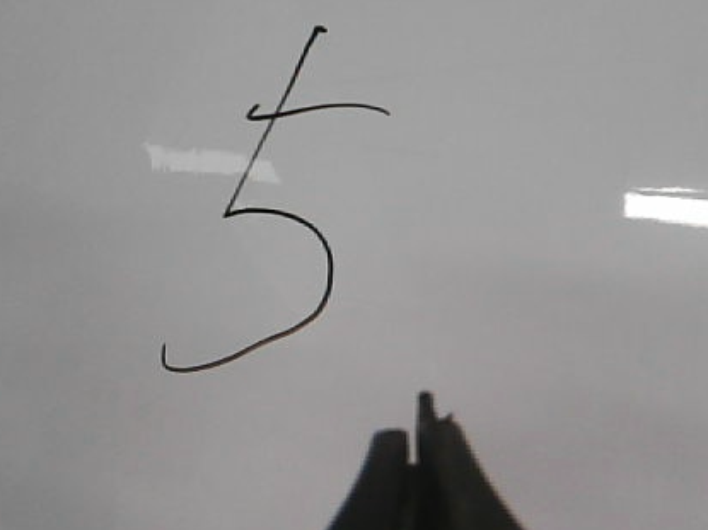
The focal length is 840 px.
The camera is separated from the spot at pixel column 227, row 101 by 44 centimeters.
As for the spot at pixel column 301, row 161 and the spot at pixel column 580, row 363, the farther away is the spot at pixel column 301, row 161.
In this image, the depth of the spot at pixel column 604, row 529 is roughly 36 centimeters.
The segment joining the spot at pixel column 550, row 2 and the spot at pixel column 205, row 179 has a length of 19 centimeters.
